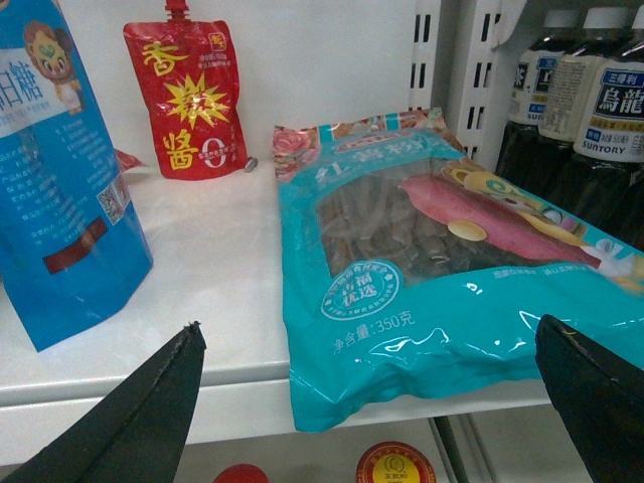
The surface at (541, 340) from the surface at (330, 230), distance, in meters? 0.184 meters
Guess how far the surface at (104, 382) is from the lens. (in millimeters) Roughly 197 millimeters from the viewpoint.
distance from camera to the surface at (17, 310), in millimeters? I'd estimate 198 millimeters.
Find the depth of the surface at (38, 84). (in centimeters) I'd say 19.3 centimeters.
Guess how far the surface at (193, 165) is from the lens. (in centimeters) It's roughly 42.6 centimeters from the lens.
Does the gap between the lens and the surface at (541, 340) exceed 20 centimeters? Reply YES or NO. NO.
